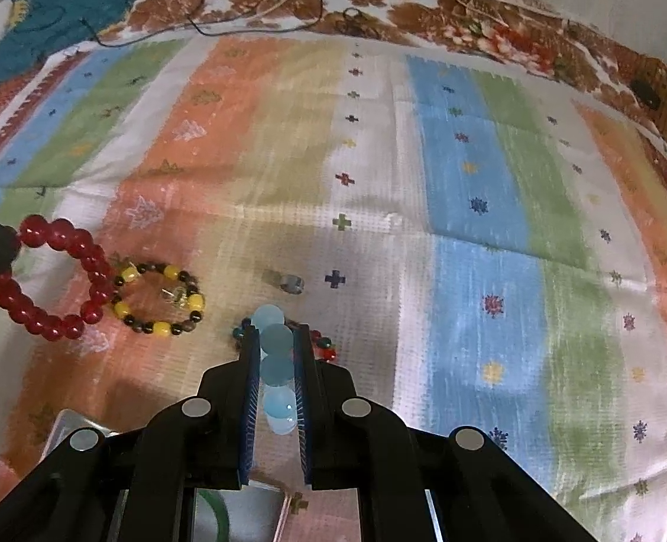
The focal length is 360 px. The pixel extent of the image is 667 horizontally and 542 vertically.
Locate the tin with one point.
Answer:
(266, 535)

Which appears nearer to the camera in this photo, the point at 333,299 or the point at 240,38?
the point at 333,299

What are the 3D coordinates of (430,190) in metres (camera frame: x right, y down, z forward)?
(0.100, -0.080, 0.355)

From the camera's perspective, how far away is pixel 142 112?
0.397 metres

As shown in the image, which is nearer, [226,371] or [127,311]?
[226,371]

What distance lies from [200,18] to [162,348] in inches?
25.88

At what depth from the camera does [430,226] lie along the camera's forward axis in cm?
33.0

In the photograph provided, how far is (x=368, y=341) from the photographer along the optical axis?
0.877 feet

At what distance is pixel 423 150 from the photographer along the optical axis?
38.7 centimetres

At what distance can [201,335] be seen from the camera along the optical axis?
261 millimetres

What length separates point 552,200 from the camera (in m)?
0.371

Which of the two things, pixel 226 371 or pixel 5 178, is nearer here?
pixel 226 371

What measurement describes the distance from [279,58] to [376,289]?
39.8 cm

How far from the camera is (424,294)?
28.9 centimetres

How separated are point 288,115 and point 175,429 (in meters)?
0.401

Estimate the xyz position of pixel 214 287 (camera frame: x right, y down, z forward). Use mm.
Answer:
(-96, 14, 283)

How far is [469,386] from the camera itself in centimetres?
25.6

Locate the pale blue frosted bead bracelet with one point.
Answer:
[278, 369]

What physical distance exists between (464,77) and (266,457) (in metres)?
0.578
